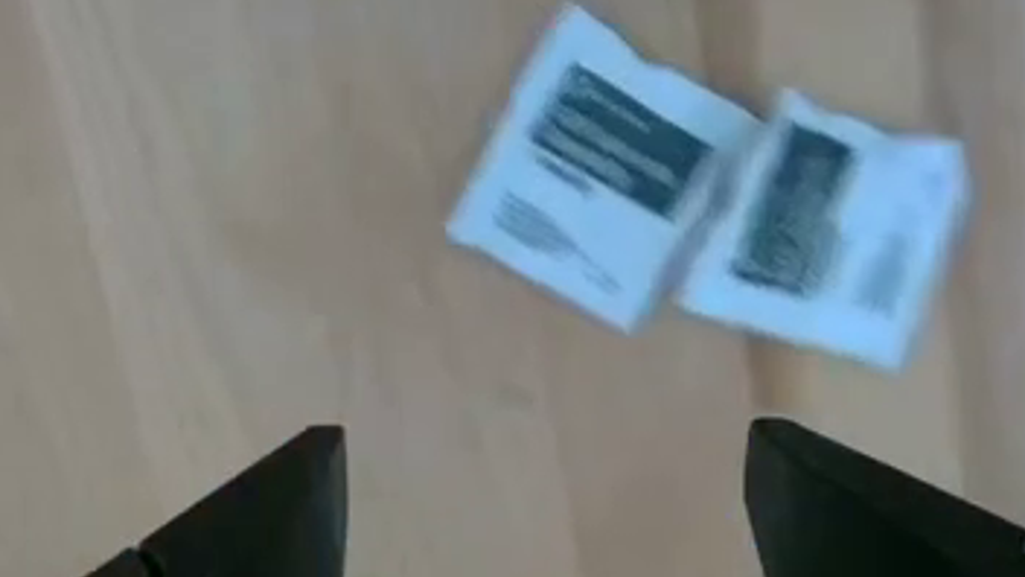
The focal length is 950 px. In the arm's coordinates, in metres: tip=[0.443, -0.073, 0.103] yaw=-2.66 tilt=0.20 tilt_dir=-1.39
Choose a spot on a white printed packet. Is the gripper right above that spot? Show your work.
White printed packet: at (615, 144)
Going straight down, the gripper lands at: (473, 302)
Gap right in the picture ~ 0.031 m
Gap up in the picture ~ 0.035 m
Picture right, in the arm's axes = (cos(yaw), sin(yaw)) = (cos(-2.66), sin(-2.66)) = (-0.886, -0.463)
Picture up, in the arm's axes = (-sin(yaw), cos(yaw)) = (0.463, -0.886)
Move = gap right * picture right + gap up * picture up = 0.031 * (-0.886, -0.463) + 0.035 * (0.463, -0.886) = (-0.011, -0.045) m
New position = tip + move = (0.443, -0.073) + (-0.011, -0.045) = (0.432, -0.118) m
Distance to move = sqrt((-0.011)**2 + (-0.045)**2) = 0.046 m
Lined up (within 0.02 m)? 0.046 >= 0.02, so no
